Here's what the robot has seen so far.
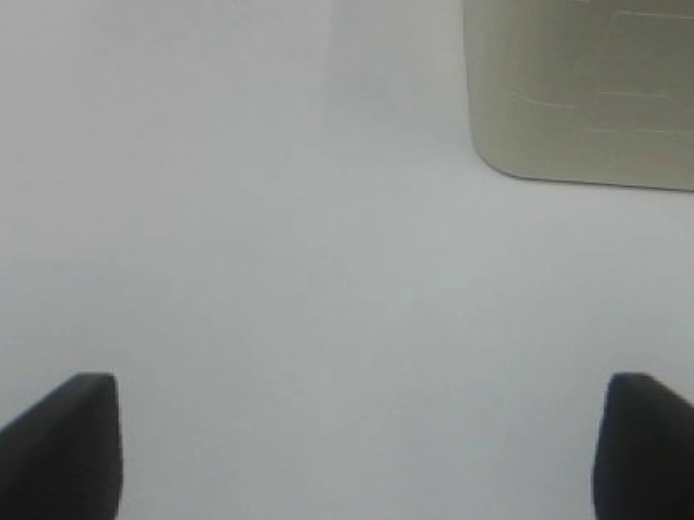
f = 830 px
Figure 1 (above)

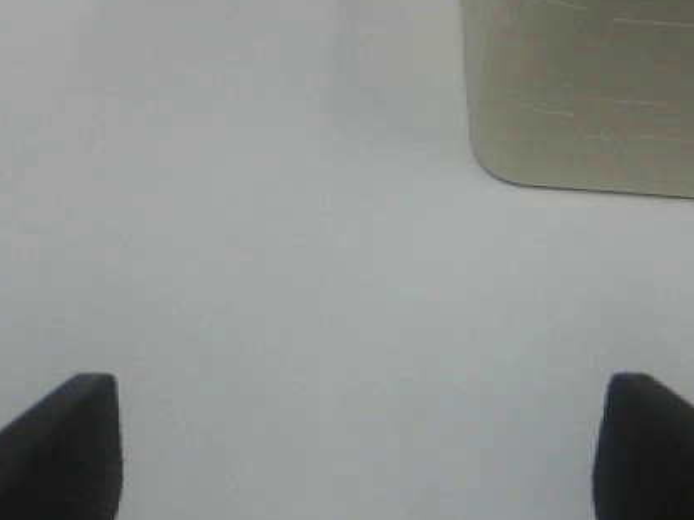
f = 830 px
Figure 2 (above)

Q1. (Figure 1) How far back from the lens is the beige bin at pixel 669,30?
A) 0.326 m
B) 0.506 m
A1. A

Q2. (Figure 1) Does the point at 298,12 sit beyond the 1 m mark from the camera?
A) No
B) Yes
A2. A

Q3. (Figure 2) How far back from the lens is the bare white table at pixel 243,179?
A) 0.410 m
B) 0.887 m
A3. A

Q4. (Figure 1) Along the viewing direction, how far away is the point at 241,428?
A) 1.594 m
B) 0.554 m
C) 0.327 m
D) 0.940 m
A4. C

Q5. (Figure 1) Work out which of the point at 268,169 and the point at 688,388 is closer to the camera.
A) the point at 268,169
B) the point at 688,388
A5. B

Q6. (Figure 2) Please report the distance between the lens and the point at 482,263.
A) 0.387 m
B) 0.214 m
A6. A

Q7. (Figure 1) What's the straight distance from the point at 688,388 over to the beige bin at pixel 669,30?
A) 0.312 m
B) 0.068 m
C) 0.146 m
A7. C

